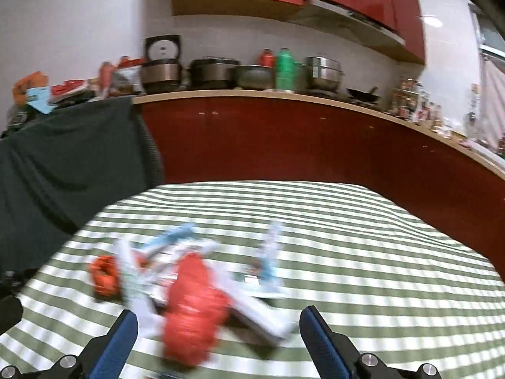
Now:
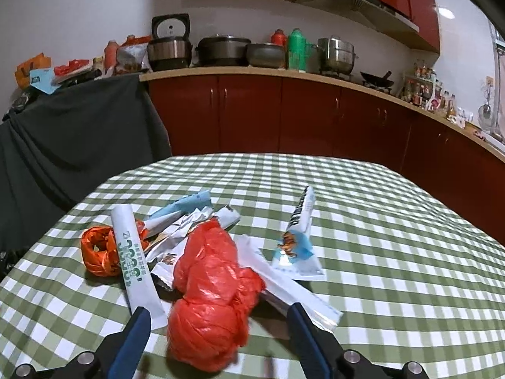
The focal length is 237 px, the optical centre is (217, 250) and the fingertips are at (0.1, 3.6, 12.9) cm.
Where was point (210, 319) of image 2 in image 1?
[188, 327]
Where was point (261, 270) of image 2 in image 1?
[230, 290]
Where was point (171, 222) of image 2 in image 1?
[161, 251]
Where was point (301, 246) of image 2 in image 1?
[265, 270]
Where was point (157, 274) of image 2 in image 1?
[150, 294]
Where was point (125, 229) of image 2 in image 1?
[124, 256]
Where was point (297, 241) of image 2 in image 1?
[262, 265]
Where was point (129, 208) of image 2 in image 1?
[126, 238]
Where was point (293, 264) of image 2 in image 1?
[259, 284]
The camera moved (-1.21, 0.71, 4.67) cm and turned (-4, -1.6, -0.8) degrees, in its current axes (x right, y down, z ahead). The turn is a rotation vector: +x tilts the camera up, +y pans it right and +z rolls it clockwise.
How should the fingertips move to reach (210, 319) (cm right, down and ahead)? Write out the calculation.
Same point in image 1: (188, 327)
Lens distortion: small
Without the rotation = (188, 327) rotated by (4, 1.6, 0.8) degrees = (194, 309)
Parallax in x = 194 - 210 = -16 px
Pixels from centre = 194 - 217 = -23 px
Depth = (focal length × move right - pixels from centre × move ahead) / parallax = (237 × (-1.21) - (-23) × 4.67) / (-16) = (-286.77 - (-107.41)) / (-16) = -179.36 / (-16) = 11.2 cm
Right of the camera = (x - centre x) × depth / focal length = (210 - 217) × 11.2 / 237 = -0.3 cm
Down from the camera = (y - centre y) × depth / focal length = (319 - 250) × 11.2 / 237 = 3.3 cm
From the fingertips = (right, down, depth) - fingertips = (-0.3, 3.3, 11.2) - (0.1, 3.6, 12.9) = (-0.4, -0.3, -1.7) cm
Between the fingers? yes
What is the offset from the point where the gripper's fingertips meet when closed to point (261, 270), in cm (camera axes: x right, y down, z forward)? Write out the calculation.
Same point in image 1: (230, 290)
Lens distortion: small
Without the rotation = (230, 290) rotated by (4, 1.6, 0.8) degrees = (236, 273)
Parallax in x = 236 - 261 = -25 px
Pixels from centre = 236 - 217 = 19 px
Depth = (focal length × move right - pixels from centre × move ahead) / parallax = (237 × (-1.21) - 19 × 4.67) / (-25) = (-286.77 - 88.73) / (-25) = -375.5 / (-25) = 15.0 cm
Right of the camera = (x - centre x) × depth / focal length = (261 - 217) × 15.0 / 237 = 2.8 cm
Down from the camera = (y - centre y) × depth / focal length = (270 - 250) × 15.0 / 237 = 1.3 cm
From the fingertips = (right, down, depth) - fingertips = (2.8, 1.3, 15.0) - (0.1, 3.6, 12.9) = (2.7, -2.3, 2.1) cm
Between the fingers? no
